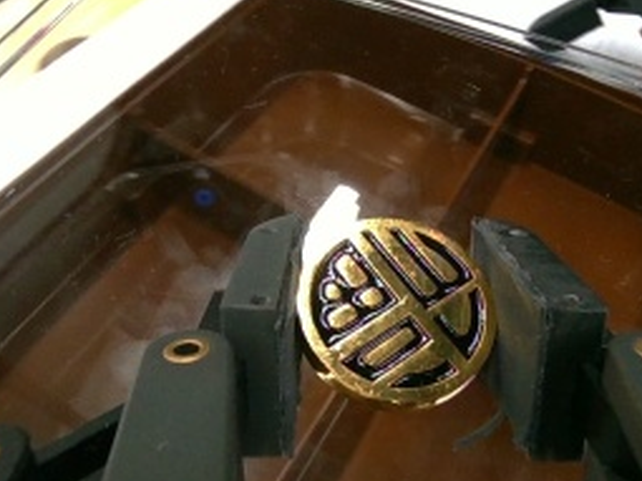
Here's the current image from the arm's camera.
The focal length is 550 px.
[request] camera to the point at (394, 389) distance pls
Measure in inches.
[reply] Roughly 3 inches.
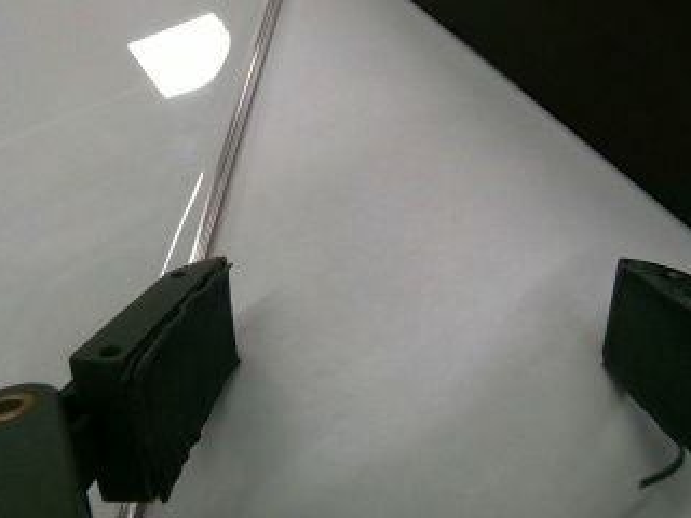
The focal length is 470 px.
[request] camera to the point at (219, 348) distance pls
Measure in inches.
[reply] Roughly 3 inches.
